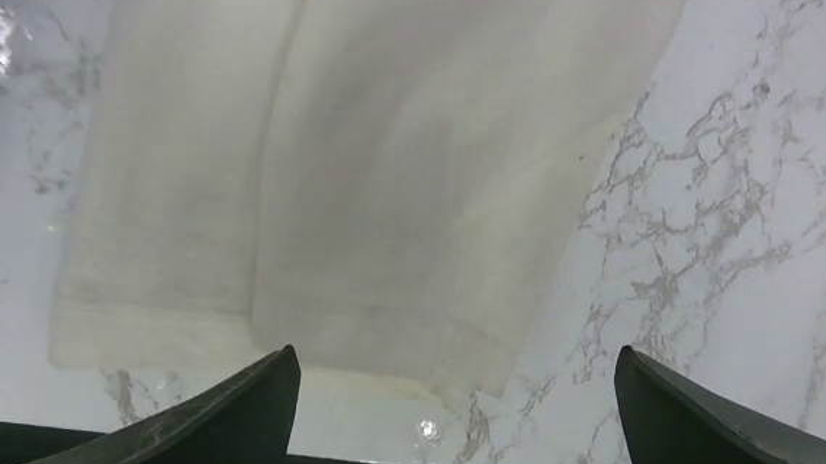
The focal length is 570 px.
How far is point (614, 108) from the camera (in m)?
0.251
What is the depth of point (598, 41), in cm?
23.8
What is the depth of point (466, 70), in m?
0.217
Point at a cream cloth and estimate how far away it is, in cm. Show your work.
Pixel: (350, 135)
Endpoints: (93, 123), (592, 170)
Size in the image = √((592 − 93)² + (170 − 123)²) = 501 px
Actual size ≈ 19.0 cm
Depth = focal length × actual size ÷ size in the image = 570 × 19.0 ÷ 501 = 21.6 cm
